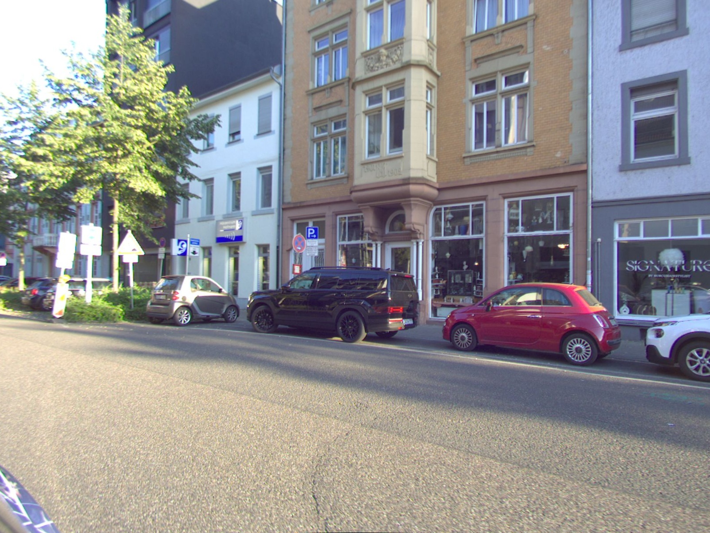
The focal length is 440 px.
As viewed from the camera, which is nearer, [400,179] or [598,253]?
[598,253]

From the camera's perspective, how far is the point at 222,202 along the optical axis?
21.6 m

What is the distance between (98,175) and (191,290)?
6403mm

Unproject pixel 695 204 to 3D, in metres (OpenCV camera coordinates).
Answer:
(8.03, -1.43, 10.36)

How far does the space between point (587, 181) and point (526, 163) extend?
5.68ft

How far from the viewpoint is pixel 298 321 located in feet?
36.4

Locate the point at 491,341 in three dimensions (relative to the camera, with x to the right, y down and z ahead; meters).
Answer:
(2.81, 1.51, 9.10)

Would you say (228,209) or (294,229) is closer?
(294,229)

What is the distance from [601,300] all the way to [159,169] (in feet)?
50.9

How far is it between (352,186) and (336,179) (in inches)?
91.6

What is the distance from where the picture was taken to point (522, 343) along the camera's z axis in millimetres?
8698

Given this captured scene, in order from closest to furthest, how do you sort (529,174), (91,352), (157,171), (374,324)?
(91,352)
(374,324)
(529,174)
(157,171)

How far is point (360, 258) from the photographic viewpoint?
18839 millimetres

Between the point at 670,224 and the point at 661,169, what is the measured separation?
135 centimetres

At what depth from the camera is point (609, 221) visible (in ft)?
37.5

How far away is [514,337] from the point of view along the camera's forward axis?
8812 mm

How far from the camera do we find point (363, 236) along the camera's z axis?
62.0 feet

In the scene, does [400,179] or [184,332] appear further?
[400,179]

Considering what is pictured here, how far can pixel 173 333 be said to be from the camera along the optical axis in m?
11.7

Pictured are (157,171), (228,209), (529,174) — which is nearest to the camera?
(529,174)

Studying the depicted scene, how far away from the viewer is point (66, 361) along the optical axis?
7367mm

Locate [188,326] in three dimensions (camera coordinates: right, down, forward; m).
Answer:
(-5.16, 1.80, 13.77)

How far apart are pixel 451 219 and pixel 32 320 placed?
51.2 ft
